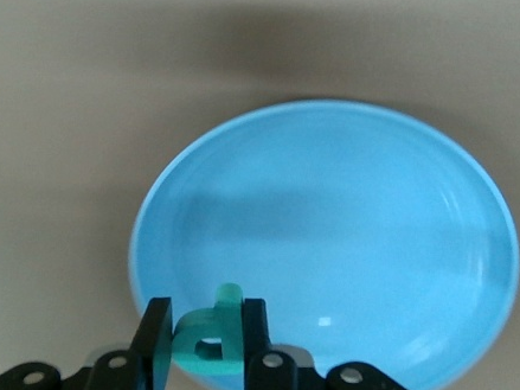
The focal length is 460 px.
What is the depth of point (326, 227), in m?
0.247
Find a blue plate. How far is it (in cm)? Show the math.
Position in the image: (347, 216)
Edges: (161, 174), (515, 296)
Size in pixels = sqrt((515 - 161)^2 + (296 - 174)^2) = 374 px
Actual size: about 18.8 cm
Distance = focal length * actual size / size in pixels = 460 * 18.8 / 374 = 23.1 cm
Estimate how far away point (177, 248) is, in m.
0.253
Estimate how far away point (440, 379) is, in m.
0.254
